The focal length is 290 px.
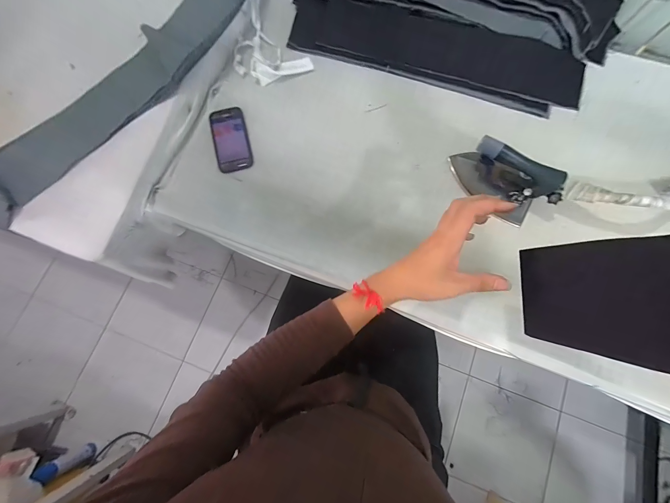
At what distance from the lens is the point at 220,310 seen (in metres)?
1.408

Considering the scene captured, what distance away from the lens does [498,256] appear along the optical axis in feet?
2.045

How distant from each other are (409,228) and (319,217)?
0.195m

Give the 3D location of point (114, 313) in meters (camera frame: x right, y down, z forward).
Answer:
(-1.111, 0.312, 1.477)

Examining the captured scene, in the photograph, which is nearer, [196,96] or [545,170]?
[545,170]

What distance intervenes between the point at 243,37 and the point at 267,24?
2.64 inches

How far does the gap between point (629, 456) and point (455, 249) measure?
1.649 metres

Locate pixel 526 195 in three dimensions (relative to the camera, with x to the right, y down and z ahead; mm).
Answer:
(368, -107, 560)

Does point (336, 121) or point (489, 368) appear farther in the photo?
point (489, 368)

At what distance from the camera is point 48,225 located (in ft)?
2.138

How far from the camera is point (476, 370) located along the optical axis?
1326 mm

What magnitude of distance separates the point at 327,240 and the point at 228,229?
21.0cm

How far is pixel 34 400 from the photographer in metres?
1.302

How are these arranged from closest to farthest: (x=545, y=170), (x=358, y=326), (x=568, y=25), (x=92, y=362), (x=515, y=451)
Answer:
(x=358, y=326) → (x=545, y=170) → (x=568, y=25) → (x=515, y=451) → (x=92, y=362)

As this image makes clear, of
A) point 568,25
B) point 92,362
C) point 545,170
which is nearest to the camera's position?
point 545,170

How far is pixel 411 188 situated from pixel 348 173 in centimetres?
13.8

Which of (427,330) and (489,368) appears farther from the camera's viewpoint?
(489,368)

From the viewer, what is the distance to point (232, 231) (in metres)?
0.616

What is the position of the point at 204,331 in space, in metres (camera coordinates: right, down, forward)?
(-0.618, 0.380, 1.393)

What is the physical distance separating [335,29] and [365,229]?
20.22 inches

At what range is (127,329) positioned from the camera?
1.535m

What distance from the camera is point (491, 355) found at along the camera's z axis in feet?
4.351

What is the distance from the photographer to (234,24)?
705 millimetres
